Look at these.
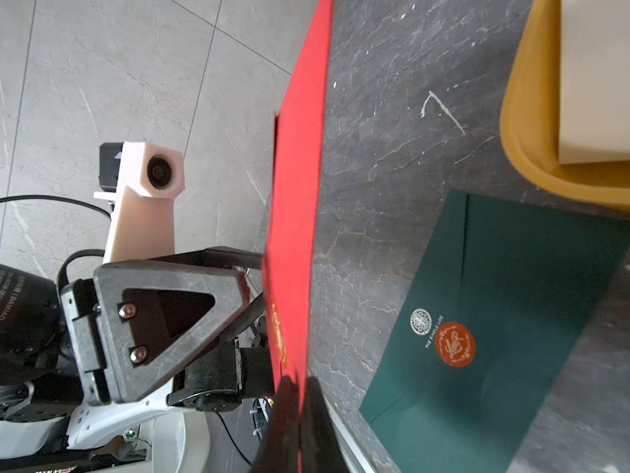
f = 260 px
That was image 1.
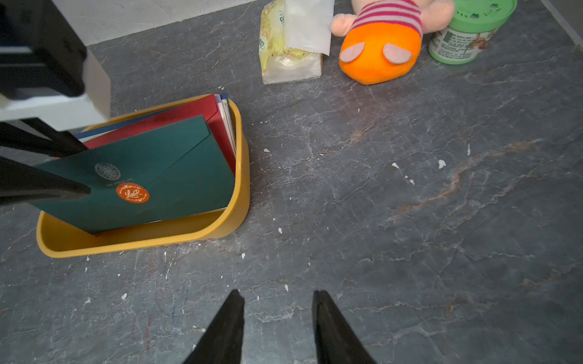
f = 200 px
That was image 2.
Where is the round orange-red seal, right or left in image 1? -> Right
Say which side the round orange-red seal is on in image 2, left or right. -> Left
